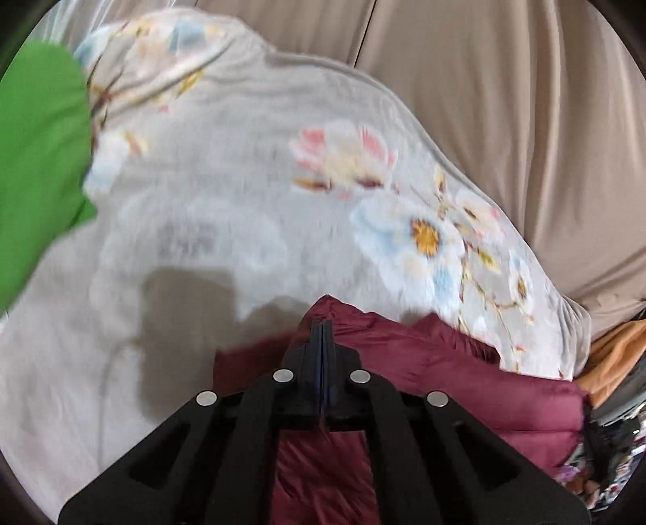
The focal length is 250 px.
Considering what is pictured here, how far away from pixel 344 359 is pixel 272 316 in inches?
6.50

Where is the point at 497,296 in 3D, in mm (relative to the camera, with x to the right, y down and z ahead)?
(352, 65, 410)

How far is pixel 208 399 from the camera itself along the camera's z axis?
63 millimetres

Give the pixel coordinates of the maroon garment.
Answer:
(424, 388)

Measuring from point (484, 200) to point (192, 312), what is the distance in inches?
25.12

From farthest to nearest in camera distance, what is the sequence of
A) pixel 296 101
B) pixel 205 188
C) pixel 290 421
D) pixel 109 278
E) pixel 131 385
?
pixel 296 101 → pixel 205 188 → pixel 109 278 → pixel 131 385 → pixel 290 421

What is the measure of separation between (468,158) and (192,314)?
58.7 centimetres

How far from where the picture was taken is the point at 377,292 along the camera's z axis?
12.29 inches

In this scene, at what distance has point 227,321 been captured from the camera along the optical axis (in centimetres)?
22.1

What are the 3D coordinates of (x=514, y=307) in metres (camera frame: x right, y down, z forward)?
(0.424, 0.094, 0.424)

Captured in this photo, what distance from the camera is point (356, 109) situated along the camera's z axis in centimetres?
39.8

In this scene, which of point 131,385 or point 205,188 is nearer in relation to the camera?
point 131,385

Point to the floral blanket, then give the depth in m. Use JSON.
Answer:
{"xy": [250, 209], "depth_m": 0.288}

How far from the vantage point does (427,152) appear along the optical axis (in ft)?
1.601

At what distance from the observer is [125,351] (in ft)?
0.531

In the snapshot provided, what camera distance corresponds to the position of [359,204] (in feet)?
1.178

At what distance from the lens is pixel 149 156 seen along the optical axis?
24.8 cm

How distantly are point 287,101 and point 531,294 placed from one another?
27.80 inches

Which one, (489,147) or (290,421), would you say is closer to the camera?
(290,421)
